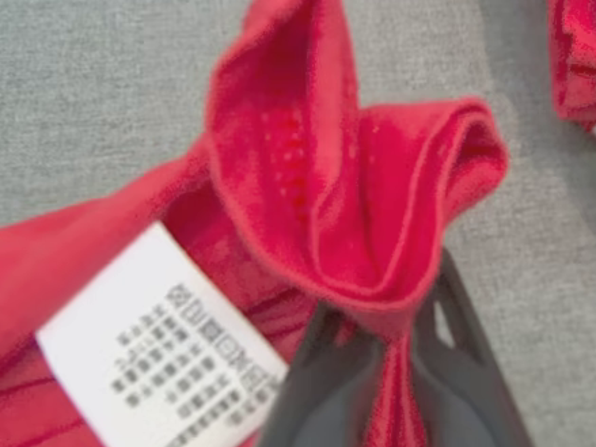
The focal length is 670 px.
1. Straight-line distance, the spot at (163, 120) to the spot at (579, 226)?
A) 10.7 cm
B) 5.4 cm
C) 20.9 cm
A
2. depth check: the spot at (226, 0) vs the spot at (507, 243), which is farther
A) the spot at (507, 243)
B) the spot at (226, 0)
B
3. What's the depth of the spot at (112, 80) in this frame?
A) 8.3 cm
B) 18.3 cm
B
